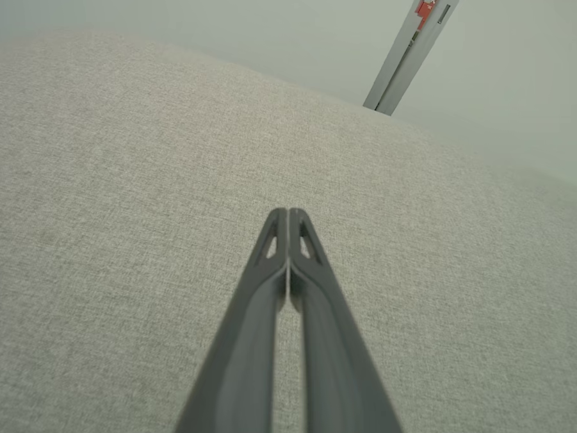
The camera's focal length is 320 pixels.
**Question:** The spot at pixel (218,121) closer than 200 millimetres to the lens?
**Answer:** No

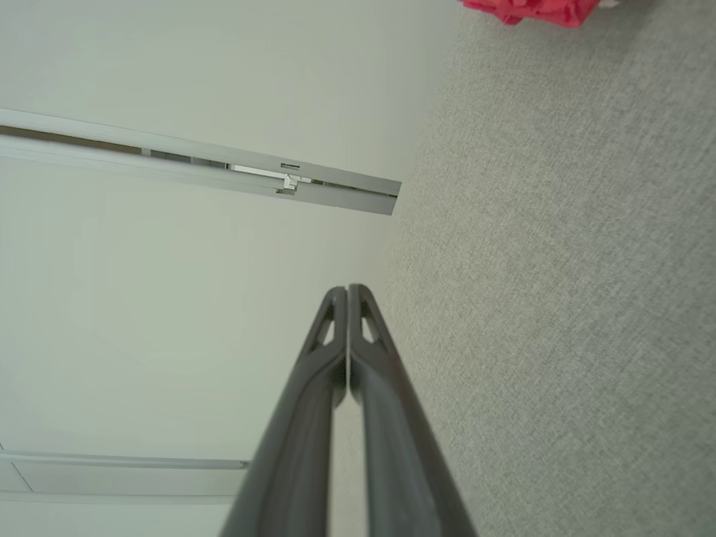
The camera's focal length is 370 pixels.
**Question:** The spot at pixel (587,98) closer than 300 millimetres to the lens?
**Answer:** Yes

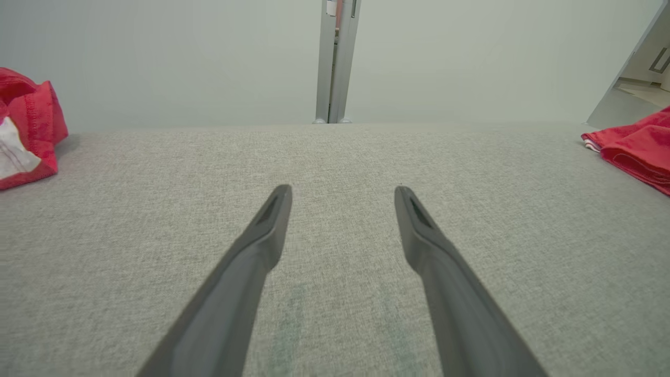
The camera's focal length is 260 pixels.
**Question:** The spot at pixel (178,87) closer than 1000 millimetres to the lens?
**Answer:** Yes

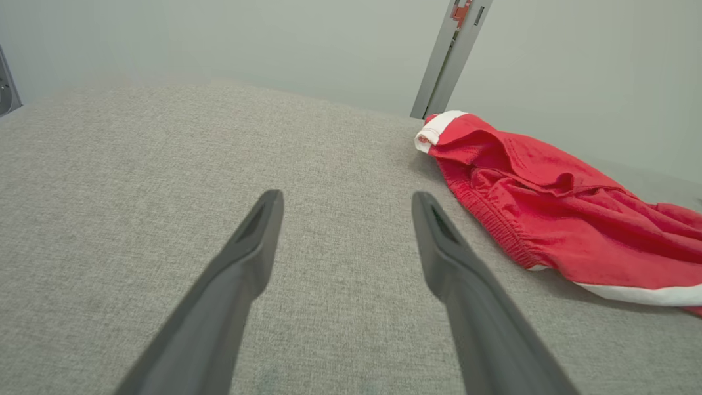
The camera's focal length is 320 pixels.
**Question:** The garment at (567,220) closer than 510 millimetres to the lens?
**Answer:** Yes

